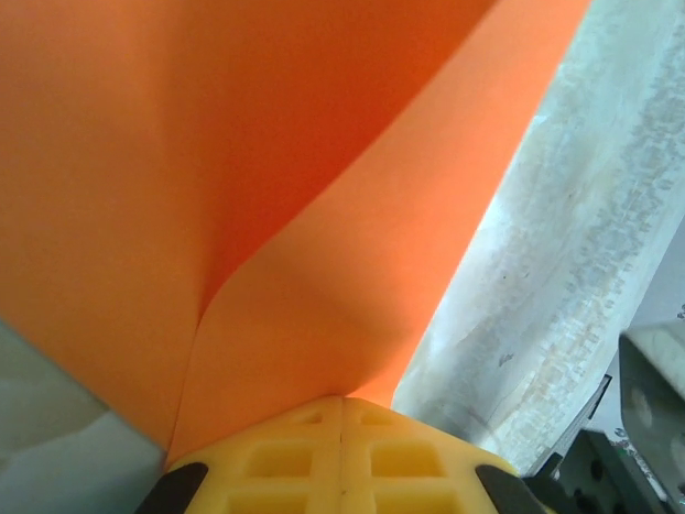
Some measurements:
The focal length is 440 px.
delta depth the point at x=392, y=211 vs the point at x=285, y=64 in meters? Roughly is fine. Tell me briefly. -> Something like 0.02 metres.
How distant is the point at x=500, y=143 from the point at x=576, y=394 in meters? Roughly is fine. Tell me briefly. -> Just about 0.41 metres.
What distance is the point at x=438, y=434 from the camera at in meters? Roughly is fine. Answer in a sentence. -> The camera is 0.07 metres from the point at x=438, y=434.
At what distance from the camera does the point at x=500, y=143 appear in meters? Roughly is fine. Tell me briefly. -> Approximately 0.10 metres.
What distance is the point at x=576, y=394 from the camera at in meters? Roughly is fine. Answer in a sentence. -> I'd estimate 0.42 metres.
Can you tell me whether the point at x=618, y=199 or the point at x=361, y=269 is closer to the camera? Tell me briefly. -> Going with the point at x=361, y=269.
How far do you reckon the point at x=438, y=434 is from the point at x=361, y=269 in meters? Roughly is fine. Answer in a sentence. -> My estimate is 0.03 metres.
